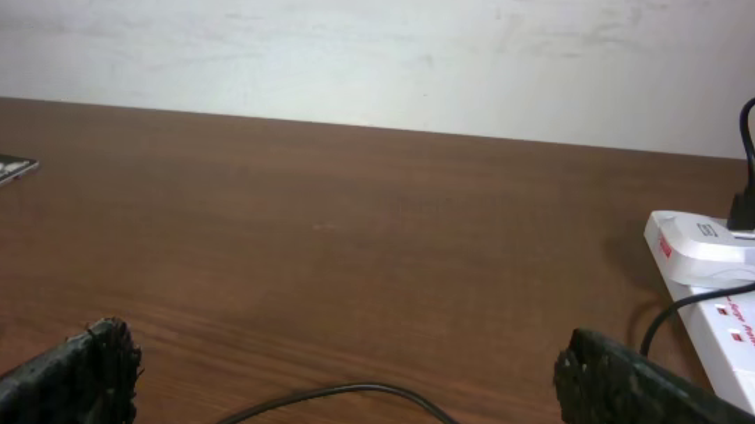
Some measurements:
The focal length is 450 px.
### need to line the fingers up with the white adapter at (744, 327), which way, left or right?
Should be right.

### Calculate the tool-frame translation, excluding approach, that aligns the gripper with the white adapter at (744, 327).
It's 24.6 cm right and 13.0 cm down.

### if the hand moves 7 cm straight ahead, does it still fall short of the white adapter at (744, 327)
yes

